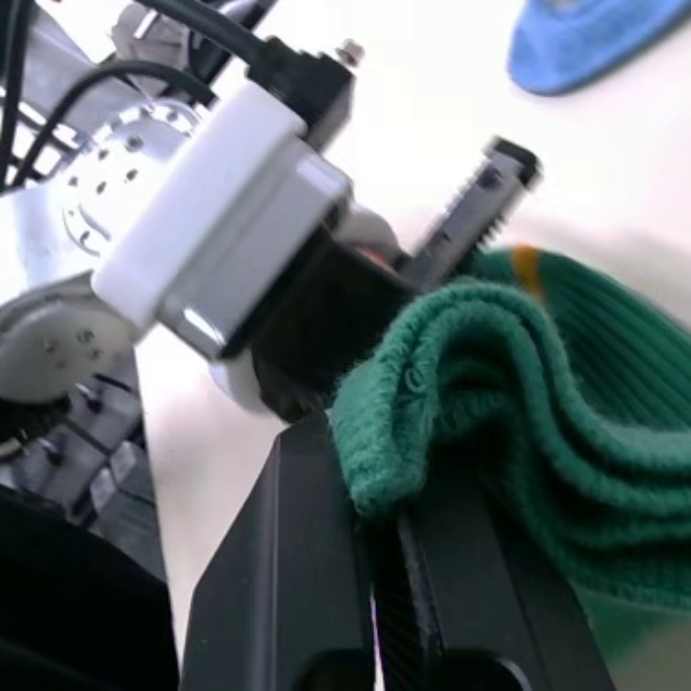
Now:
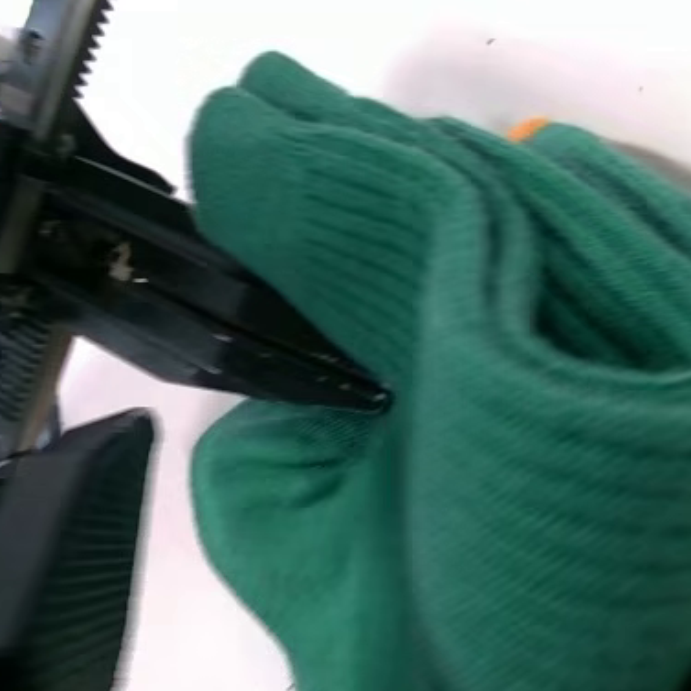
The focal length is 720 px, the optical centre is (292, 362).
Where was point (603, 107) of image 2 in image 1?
[580, 247]
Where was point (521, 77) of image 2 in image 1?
[537, 224]
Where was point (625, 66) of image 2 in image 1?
[595, 228]
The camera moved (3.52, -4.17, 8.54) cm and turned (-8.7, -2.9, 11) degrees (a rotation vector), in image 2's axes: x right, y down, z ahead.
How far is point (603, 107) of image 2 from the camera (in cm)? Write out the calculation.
Same point in image 1: (580, 247)
Lens distortion: small
Without the rotation = (580, 247) rotated by (8.7, 2.9, -11) degrees = (597, 67)
Shift in y = 67 − 107 = -40 px
Pixels from centre = 67 − 362 = -295 px
Depth = (focal length × move down − pixels from centre × move ahead) / shift = (720 × (-4.17) − (-295) × 8.54) / (-40) = (-3002.4 − (-2519.3)) / (-40) = -483.1 / (-40) = 12.1 cm
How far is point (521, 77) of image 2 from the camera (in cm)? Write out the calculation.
Same point in image 1: (537, 224)
Lens distortion: small
Without the rotation = (537, 224) rotated by (8.7, 2.9, -11) degrees = (547, 51)
Shift in x = 547 − 521 = 26 px
Pixels from centre = 547 − 292 = 255 px
Depth = (focal length × move right − pixels from centre × move ahead) / shift = (720 × 3.52 − 255 × 8.54) / 26 = (2534.4 − 2177.7) / 26 = 356.7 / 26 = 13.7 cm
